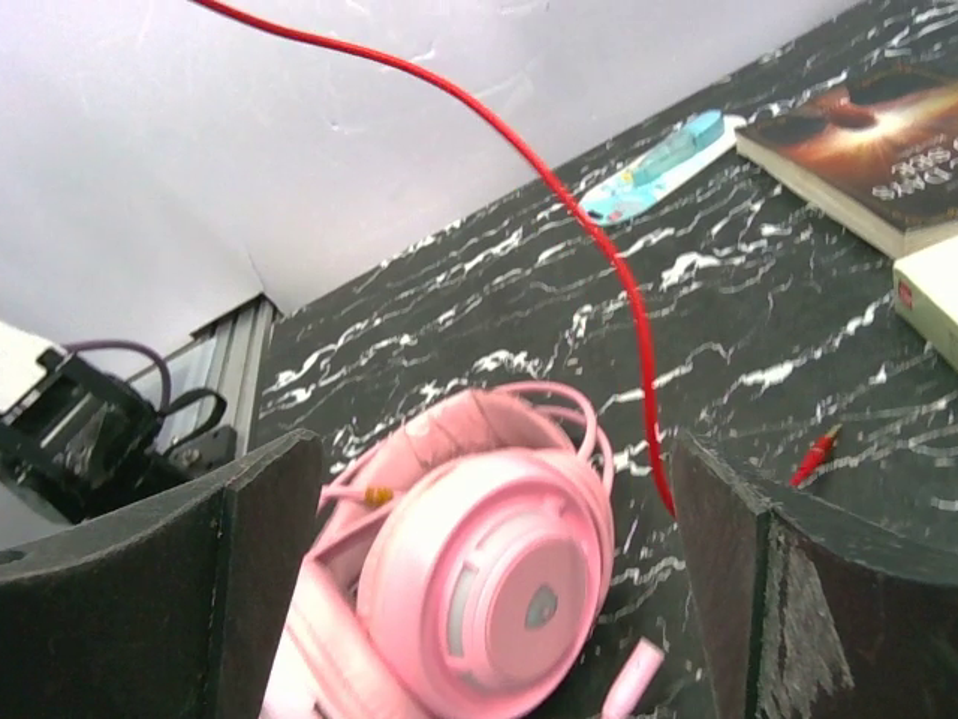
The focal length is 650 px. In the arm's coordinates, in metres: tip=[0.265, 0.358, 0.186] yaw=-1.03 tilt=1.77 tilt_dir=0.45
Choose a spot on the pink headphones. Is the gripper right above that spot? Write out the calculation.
Pink headphones: at (475, 560)
Spot straight below the gripper: below the image
Gap right in the image: about -0.042 m
Gap up in the image: about 0.029 m
Image right, in the arm's axes = (cos(yaw), sin(yaw)) = (cos(-1.03), sin(-1.03)) = (0.515, -0.857)
Image up, in the arm's axes = (-sin(yaw), cos(yaw)) = (0.857, 0.515)
Move = gap right * image right + gap up * image up = -0.042 * (0.515, -0.857) + 0.029 * (0.857, 0.515) = (0.003, 0.051) m
New position = tip + move = (0.265, 0.358) + (0.003, 0.051) = (0.268, 0.409) m
Length of the move = sqrt(0.003^2 + 0.051^2) = 0.051 m
Lined up (within 0.02 m)? 0.051 >= 0.02, so no
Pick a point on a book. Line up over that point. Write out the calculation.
Book: at (924, 156)
Spot straight below the gripper: below the image
Gap right in the image: about 0.230 m
Gap up in the image: about 0.297 m
Image right, in the arm's axes = (cos(yaw), sin(yaw)) = (cos(-1.03), sin(-1.03)) = (0.515, -0.857)
Image up, in the arm's axes = (-sin(yaw), cos(yaw)) = (0.857, 0.515)
Move = gap right * image right + gap up * image up = 0.230 * (0.515, -0.857) + 0.297 * (0.857, 0.515) = (0.373, -0.044) m
New position = tip + move = (0.265, 0.358) + (0.373, -0.044) = (0.638, 0.314) m
Length of the move = sqrt(0.373^2 + (-0.044)^2) = 0.376 m
Already lined up (within 0.02 m)? 0.376 >= 0.02, so no
